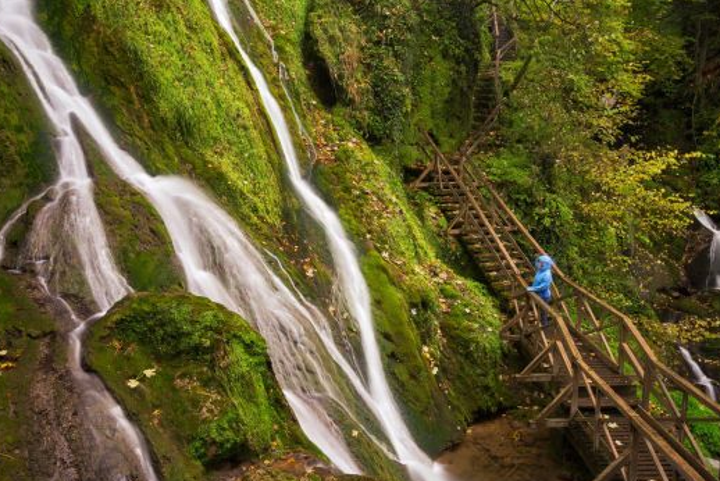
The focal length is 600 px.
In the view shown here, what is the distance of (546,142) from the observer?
51.4 ft

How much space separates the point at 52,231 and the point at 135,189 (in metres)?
1.12

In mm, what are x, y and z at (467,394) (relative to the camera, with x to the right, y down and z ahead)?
(1776, 2522, 9792)

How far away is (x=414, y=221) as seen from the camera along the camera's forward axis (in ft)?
40.9

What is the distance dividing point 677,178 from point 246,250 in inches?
644

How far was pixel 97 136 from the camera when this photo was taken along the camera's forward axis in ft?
25.2

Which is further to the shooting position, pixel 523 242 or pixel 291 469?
pixel 523 242

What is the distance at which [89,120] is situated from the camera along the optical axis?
778 centimetres

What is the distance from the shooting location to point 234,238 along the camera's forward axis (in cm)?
779

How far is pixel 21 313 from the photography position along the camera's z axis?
5.61 metres

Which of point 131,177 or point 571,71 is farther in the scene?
point 571,71

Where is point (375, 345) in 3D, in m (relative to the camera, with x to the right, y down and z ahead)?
(0.25, 1.56, 8.97)

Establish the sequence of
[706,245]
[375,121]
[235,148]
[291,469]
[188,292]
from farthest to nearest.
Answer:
[706,245] → [375,121] → [235,148] → [188,292] → [291,469]

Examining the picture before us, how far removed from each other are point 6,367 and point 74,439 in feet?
2.86

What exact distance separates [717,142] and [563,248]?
8.68 m

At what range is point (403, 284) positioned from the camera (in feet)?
33.2

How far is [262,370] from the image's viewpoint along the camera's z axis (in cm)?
601

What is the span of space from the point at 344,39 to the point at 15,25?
705 centimetres

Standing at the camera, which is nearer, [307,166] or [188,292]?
[188,292]

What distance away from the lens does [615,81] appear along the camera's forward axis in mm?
16652

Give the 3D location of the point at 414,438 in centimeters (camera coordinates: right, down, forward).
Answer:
(78, 278, 844)

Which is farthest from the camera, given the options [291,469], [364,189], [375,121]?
[375,121]

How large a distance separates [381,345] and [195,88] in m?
4.69
